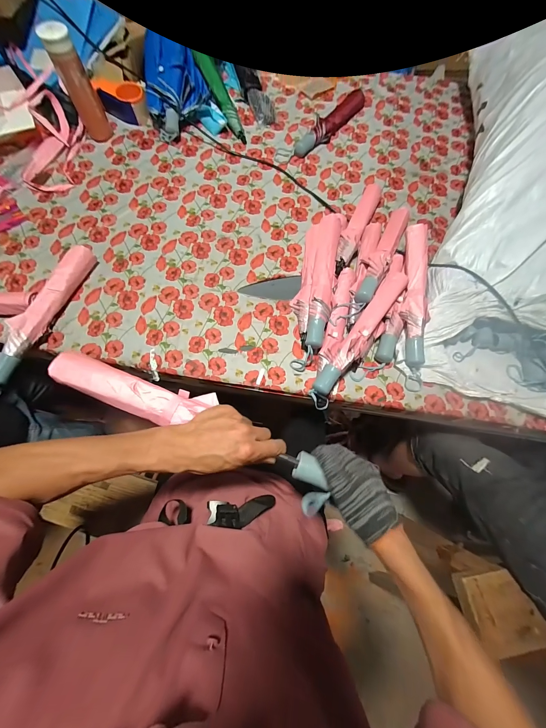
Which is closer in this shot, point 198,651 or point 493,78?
point 198,651

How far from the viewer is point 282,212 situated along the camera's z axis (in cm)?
78.9

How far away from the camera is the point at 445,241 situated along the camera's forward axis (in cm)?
69.3

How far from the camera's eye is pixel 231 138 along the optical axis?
889 millimetres

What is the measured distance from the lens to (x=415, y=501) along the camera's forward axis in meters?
1.169

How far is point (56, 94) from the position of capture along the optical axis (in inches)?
33.60

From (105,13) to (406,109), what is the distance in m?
1.054

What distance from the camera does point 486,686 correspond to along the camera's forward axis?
0.259 meters

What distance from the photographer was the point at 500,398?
608mm

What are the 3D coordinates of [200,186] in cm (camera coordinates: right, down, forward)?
(-21.4, -52.5, 81.1)

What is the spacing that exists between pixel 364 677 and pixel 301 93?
2139mm

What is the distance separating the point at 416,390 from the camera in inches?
24.52

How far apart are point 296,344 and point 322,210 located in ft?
1.450

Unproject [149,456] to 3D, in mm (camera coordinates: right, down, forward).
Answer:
(-145, 108, 321)

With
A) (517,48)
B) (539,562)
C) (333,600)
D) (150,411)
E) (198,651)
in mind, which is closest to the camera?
(198,651)

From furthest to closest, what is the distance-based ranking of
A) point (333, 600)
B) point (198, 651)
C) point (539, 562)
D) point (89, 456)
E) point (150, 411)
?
1. point (333, 600)
2. point (539, 562)
3. point (150, 411)
4. point (89, 456)
5. point (198, 651)

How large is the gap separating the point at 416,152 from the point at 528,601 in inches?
48.50

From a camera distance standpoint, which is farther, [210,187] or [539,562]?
[210,187]

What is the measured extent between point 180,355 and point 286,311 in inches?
10.66

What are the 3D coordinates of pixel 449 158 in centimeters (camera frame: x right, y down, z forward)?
(57.6, -66.9, 89.5)

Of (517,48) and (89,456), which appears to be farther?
(517,48)

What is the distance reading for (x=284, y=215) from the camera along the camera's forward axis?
2.578 feet

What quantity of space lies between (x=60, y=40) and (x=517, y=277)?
1.242 m
